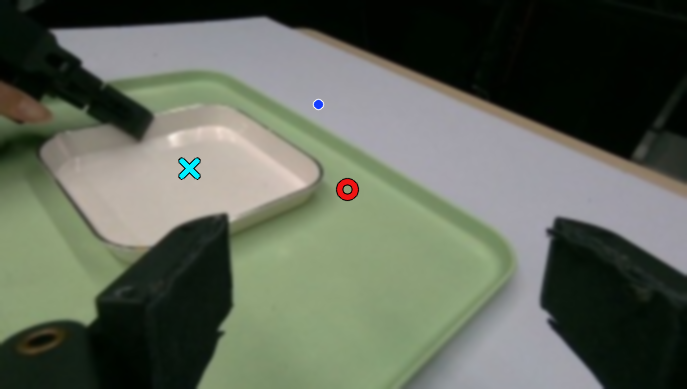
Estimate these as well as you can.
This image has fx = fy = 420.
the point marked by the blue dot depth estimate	0.456 metres
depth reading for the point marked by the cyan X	0.314 metres
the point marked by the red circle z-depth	0.318 metres
